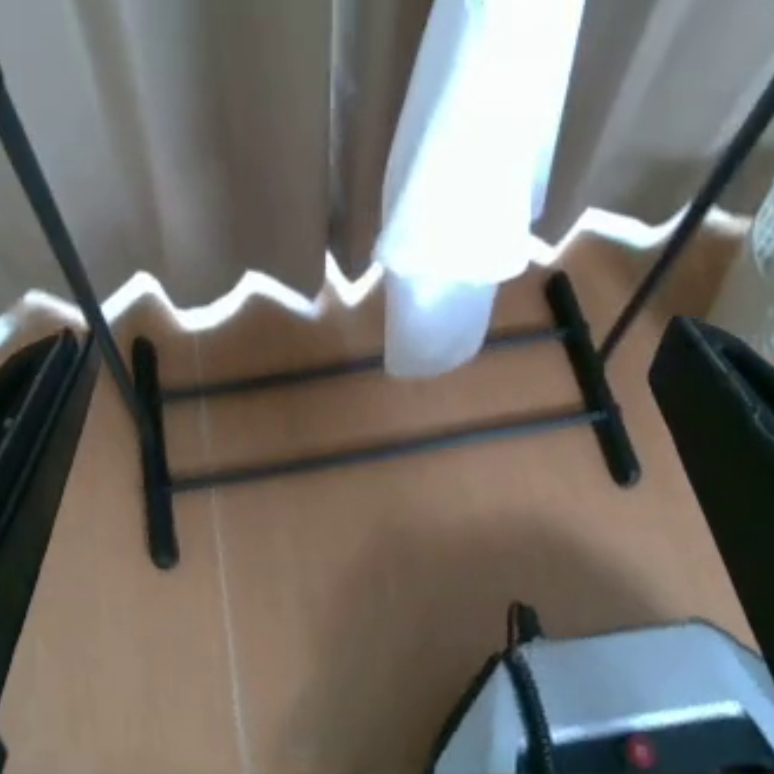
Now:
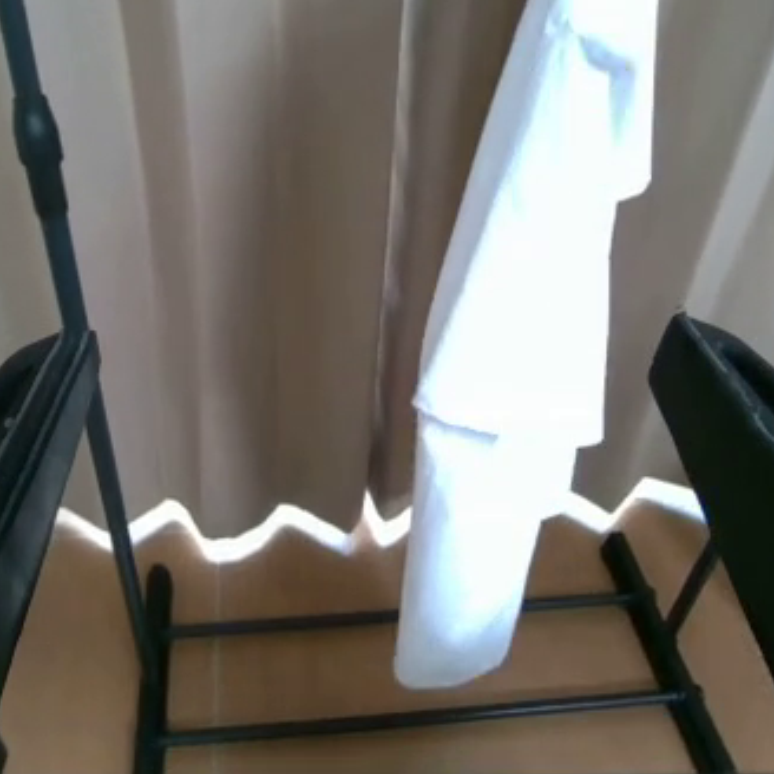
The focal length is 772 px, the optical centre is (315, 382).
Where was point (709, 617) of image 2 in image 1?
[636, 341]
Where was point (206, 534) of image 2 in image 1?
[179, 305]
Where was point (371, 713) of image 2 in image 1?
[342, 451]
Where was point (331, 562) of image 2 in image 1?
[300, 323]
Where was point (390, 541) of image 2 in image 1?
[355, 300]
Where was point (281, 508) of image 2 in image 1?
[248, 276]
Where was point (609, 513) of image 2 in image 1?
[553, 246]
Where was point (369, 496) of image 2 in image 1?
[331, 259]
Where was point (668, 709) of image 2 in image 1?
[592, 426]
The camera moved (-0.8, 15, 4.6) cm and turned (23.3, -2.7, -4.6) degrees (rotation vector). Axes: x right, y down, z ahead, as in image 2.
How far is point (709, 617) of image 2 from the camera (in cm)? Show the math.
Match in image 1: (636, 341)
Lens distortion: small
Without the rotation = (636, 341) rotated by (-23.3, 2.7, 4.6) degrees = (694, 701)
Shift in y = 701 − 617 = 84 px
Pixels from centre = 701 − 382 = 319 px
Depth = (focal length × move down − pixels from centre × move ahead) / shift = (772 × 15 − 319 × 4.6) / 84 = (11580 − 1467.4) / 84 = 10112.6 / 84 = 120.4 cm
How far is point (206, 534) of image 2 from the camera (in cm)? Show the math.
Match in image 1: (179, 305)
Lens distortion: small
Without the rotation = (179, 305) rotated by (-23.3, 2.7, 4.6) degrees = (206, 616)
Shift in y = 616 − 534 = 82 px
Pixels from centre = 616 − 382 = 234 px
Depth = (focal length × move down − pixels from centre × move ahead) / shift = (772 × 15 − 234 × 4.6) / 82 = (11580 − 1076.4) / 82 = 10503.6 / 82 = 128.1 cm
